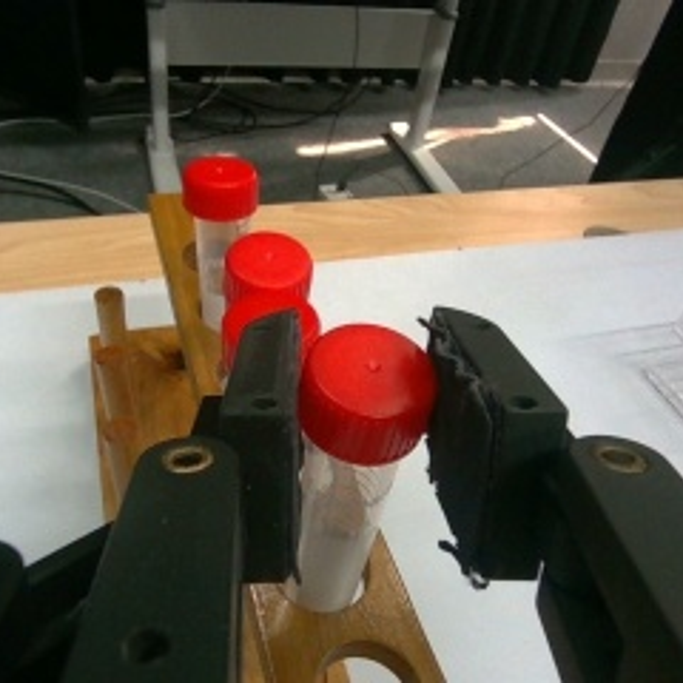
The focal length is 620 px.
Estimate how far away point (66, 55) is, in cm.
137.4
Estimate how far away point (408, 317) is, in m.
0.343
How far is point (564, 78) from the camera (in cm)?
239.1
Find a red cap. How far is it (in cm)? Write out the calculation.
Position in the image: (368, 385)
Opposite edges: (344, 460), (387, 330)
Size in pixels = √((387 - 344)² + (460 - 330)²) = 137 px
True size ≈ 2.1 cm
Depth = focal length · true size / size in pixels = 620 · 2.1 / 137 = 9.5 cm
